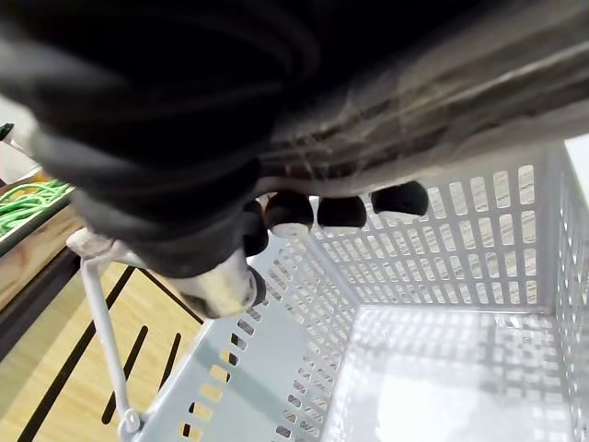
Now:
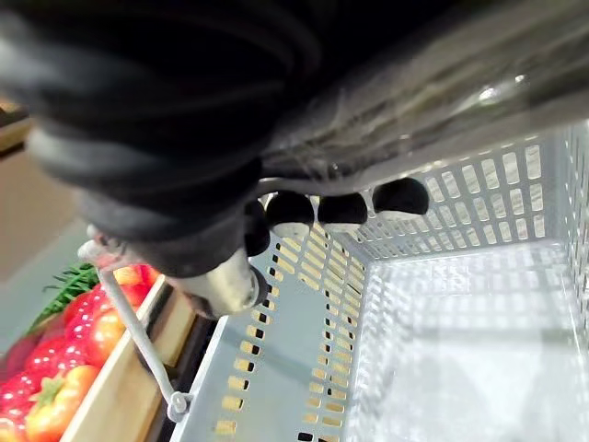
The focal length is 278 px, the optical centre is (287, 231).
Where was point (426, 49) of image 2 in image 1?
on the gripper
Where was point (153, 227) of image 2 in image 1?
on the gripper
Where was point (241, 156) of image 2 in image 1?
on the gripper
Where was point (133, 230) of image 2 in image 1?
on the gripper
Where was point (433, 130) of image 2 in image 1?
on the gripper
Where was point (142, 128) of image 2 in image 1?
on the gripper
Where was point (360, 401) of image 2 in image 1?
out of view
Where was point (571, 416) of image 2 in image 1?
out of view
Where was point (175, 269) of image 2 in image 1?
on the gripper
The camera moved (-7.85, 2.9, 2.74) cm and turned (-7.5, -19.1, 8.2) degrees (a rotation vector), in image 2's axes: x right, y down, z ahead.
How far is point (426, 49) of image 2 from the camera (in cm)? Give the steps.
Same point in image 1: it moves with the camera, so can't triangulate
Depth by eye ≈ 4.9 cm
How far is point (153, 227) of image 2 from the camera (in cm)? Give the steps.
Same point in image 1: it moves with the camera, so can't triangulate
Depth by eye ≈ 6.1 cm
